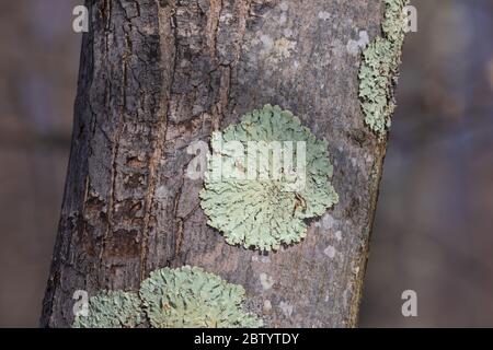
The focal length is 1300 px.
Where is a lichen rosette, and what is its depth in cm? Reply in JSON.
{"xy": [273, 194], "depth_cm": 74.8}
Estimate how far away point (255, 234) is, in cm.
74.1
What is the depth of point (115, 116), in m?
0.76
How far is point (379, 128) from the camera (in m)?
0.78
